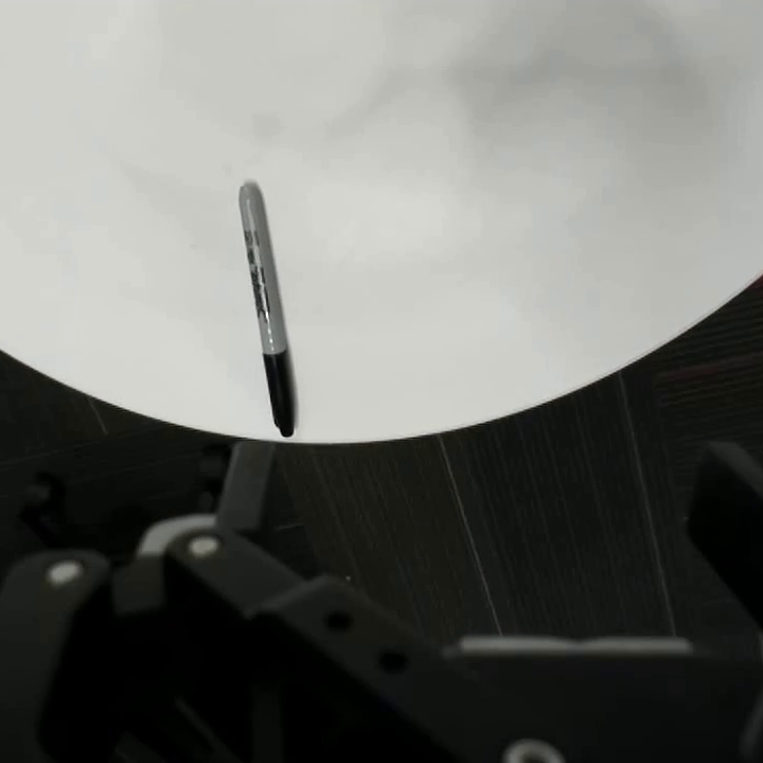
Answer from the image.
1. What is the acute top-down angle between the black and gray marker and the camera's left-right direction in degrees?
Roughly 85 deg.
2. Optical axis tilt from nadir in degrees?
Roughly 23 deg.
